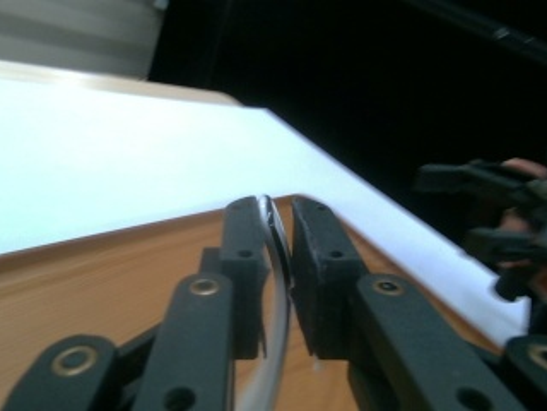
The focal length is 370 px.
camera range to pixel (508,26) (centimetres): 104.4
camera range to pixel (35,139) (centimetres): 28.2
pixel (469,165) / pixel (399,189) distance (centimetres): 93.5
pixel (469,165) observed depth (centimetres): 36.5
